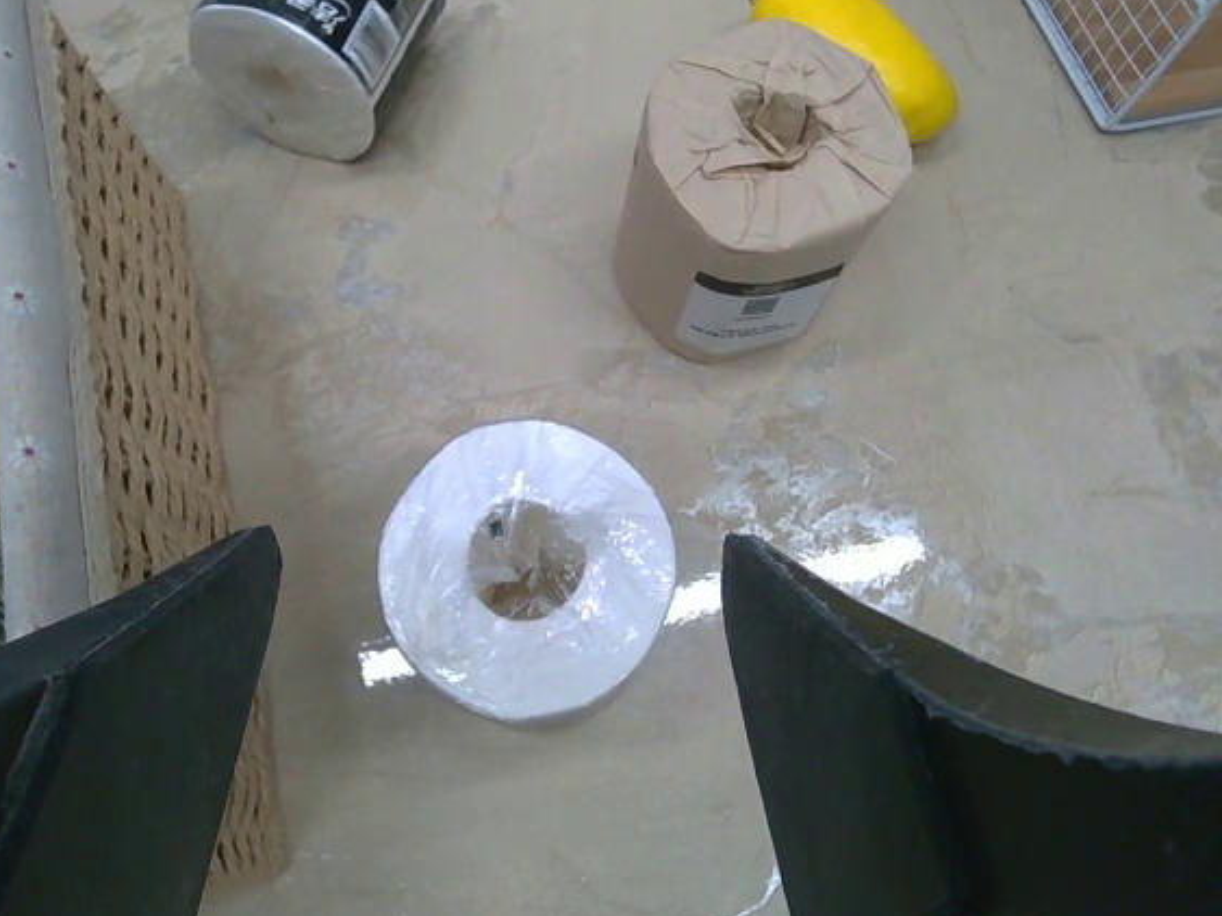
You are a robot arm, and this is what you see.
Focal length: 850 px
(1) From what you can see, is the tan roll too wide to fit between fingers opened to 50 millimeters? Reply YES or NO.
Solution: YES.
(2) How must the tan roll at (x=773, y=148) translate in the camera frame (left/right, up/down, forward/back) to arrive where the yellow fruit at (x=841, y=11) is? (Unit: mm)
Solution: Right: 59 millimeters / up: 98 millimeters / forward: 88 millimeters.
